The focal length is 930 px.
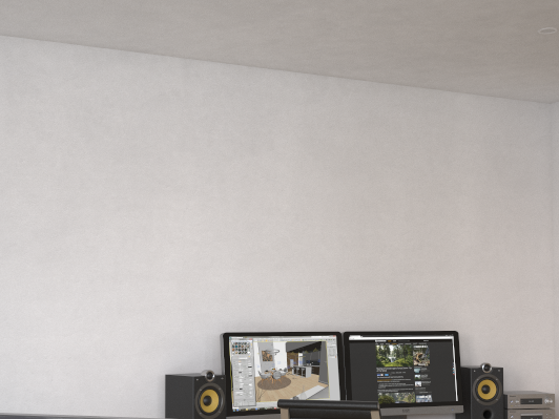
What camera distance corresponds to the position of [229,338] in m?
4.66

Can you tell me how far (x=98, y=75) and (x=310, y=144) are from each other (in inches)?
47.4

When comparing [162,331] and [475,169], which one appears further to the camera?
[475,169]

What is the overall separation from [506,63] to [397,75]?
1.95ft

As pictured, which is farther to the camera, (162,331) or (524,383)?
(524,383)

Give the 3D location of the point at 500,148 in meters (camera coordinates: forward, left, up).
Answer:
(5.71, -1.34, 0.37)

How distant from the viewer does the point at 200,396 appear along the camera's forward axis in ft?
14.5

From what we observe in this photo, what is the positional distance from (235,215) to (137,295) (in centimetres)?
68

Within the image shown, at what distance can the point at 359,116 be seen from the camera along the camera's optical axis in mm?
5307

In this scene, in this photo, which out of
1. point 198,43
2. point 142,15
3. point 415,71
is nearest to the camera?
point 142,15

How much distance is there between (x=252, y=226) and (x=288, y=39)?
3.28ft

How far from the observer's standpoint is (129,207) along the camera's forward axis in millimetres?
4678

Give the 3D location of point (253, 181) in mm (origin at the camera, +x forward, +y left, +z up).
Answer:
(4984, 137, 149)

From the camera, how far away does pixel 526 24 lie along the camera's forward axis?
14.3ft

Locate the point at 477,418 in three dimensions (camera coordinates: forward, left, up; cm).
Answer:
(512, -111, -117)

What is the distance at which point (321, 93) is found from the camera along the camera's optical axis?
5215 millimetres

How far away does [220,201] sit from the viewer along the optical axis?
16.0 ft

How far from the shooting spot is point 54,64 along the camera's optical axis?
4.60 meters

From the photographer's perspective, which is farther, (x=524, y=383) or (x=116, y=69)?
(x=524, y=383)

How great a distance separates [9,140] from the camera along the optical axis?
4.47m

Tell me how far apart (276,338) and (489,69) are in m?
1.86

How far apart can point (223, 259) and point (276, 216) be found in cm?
39

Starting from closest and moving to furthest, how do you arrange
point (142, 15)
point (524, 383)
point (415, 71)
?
point (142, 15)
point (415, 71)
point (524, 383)
